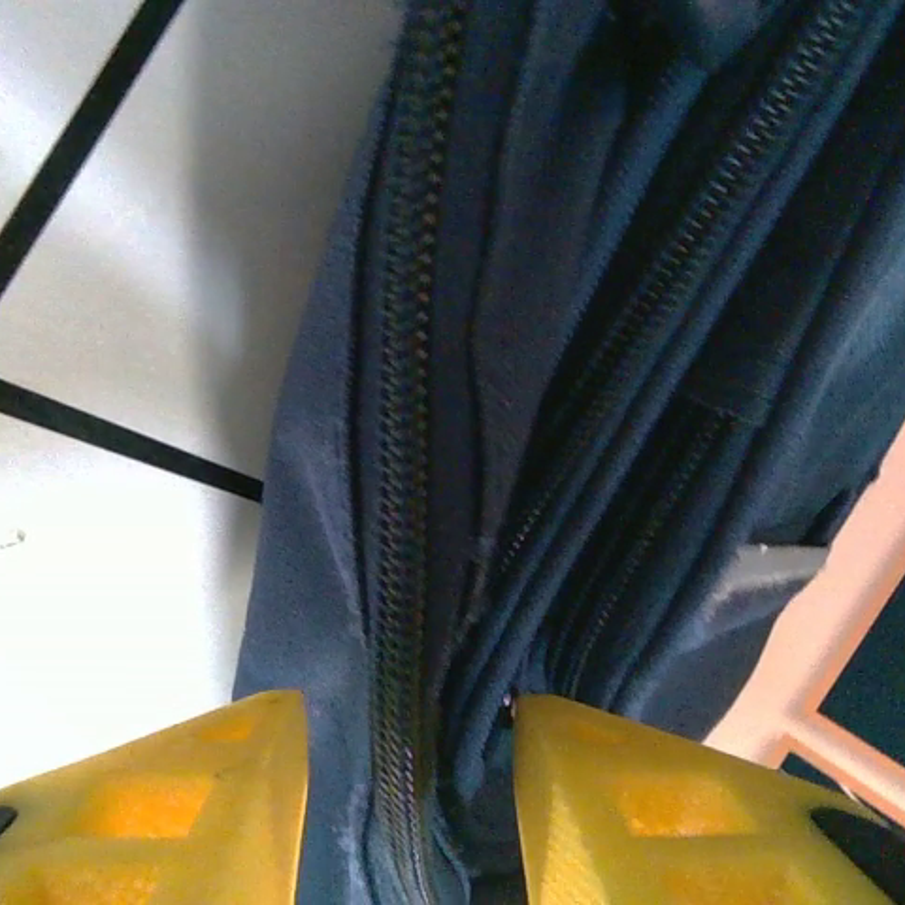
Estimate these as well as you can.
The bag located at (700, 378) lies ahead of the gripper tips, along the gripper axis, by 1.6 inches.
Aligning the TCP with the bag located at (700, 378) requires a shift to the right.
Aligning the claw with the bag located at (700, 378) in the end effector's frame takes 1.8 inches to the right and 1.3 inches up.
